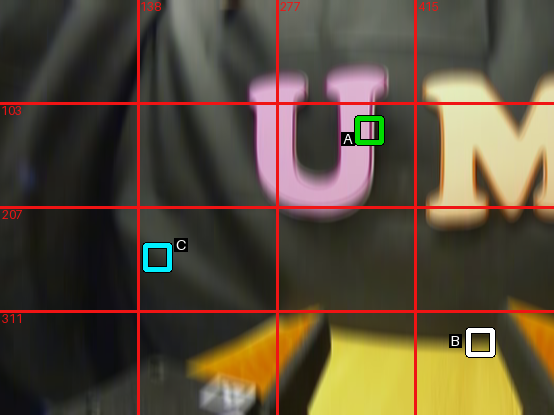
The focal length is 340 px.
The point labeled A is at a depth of 56.4 centimeters.
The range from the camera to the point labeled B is 54.1 centimeters.
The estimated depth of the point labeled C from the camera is 87.2 centimeters.
